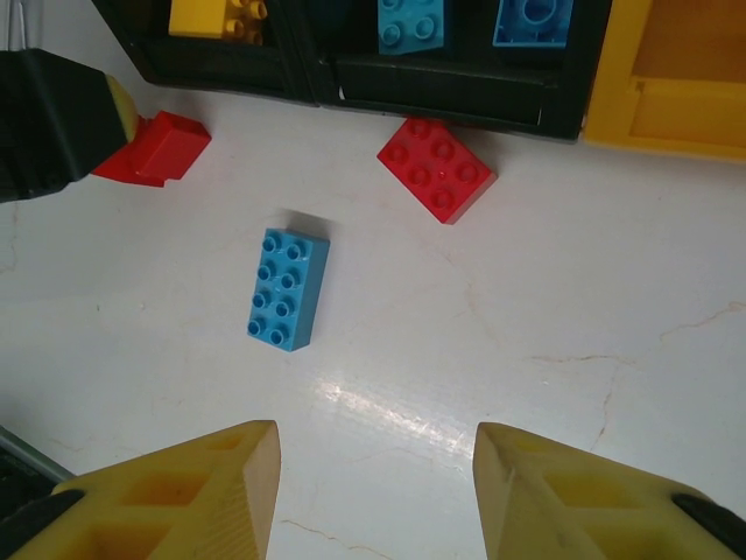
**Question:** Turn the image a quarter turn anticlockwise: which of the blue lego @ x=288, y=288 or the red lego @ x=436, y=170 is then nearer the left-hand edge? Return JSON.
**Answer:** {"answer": "the red lego"}

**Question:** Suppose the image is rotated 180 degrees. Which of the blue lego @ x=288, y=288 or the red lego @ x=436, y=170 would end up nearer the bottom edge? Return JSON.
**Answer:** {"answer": "the red lego"}

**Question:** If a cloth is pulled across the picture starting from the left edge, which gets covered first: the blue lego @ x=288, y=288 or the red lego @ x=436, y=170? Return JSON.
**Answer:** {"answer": "the blue lego"}

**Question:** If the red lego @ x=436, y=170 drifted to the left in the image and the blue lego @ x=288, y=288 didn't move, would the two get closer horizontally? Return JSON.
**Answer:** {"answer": "yes"}

